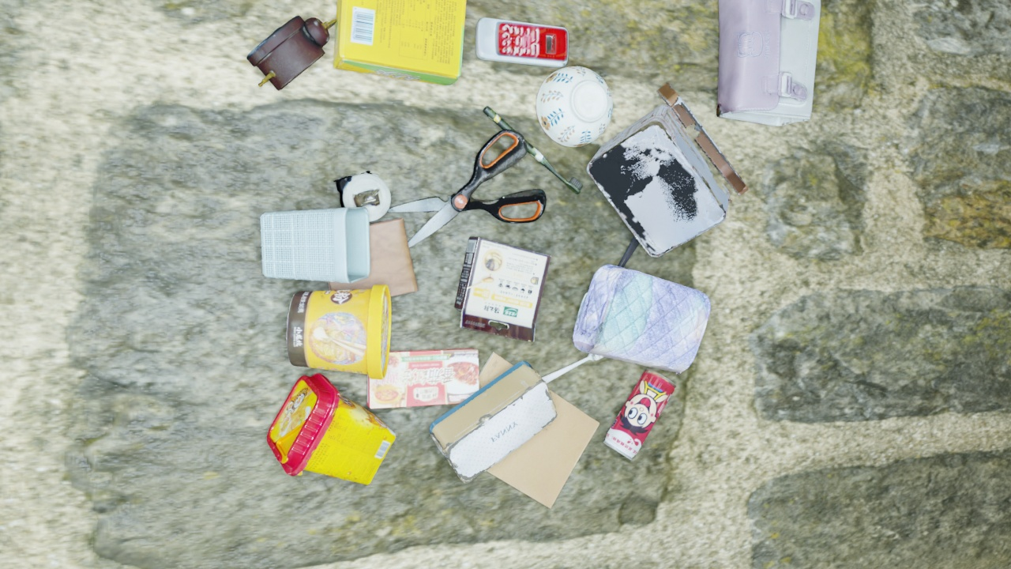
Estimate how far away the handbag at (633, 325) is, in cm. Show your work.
Endpoints: (581, 302), (703, 335)
Actual size ≈ 18.8 cm
Size in the image = sqrt((703 - 581)^2 + (335 - 302)^2) = 126 px
Focal length ≈ 720 px
Distance from the camera = focal length * actual size / size in the image = 720 * 18.8 / 126 = 107.4 cm
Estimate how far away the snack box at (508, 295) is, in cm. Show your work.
Endpoints: (510, 246), (492, 334)
Actual size ≈ 12.5 cm
Size in the image = sqrt((510 - 492)^2 + (334 - 246)^2) = 90 px
Distance from the camera = focal length * actual size / size in the image = 720 * 12.5 / 90 = 100.0 cm
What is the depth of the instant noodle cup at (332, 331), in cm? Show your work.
Endpoints: (287, 331), (390, 331)
Actual size ≈ 13.0 cm
Size in the image = 390 - 287 = 103 px
Distance from the camera = focal length * actual size / size in the image = 720 * 13.0 / 103 = 90.9 cm
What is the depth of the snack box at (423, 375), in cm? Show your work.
Endpoints: (367, 380), (479, 375)
Actual size ≈ 15.3 cm
Size in the image = sqrt((479 - 367)^2 + (380 - 375)^2) = 112 px
Distance from the camera = focal length * actual size / size in the image = 720 * 15.3 / 112 = 98.4 cm
